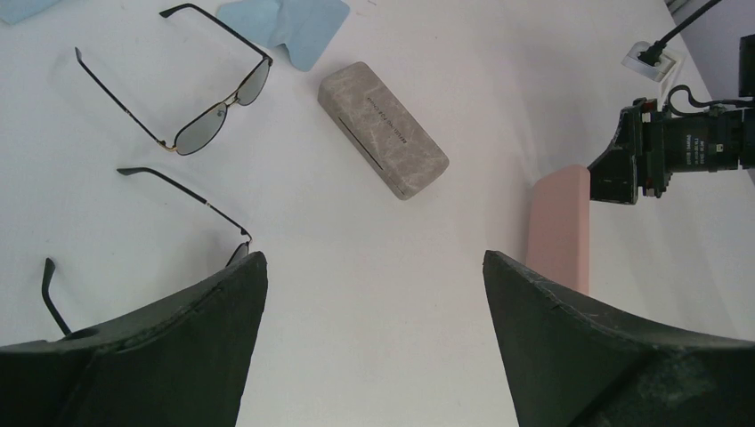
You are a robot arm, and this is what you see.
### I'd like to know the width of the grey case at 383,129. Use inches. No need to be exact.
~3 in

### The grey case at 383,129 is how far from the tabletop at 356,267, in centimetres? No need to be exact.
~15 cm

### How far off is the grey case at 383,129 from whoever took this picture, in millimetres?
~413 mm

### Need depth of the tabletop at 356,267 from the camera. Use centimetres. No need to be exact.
~39 cm

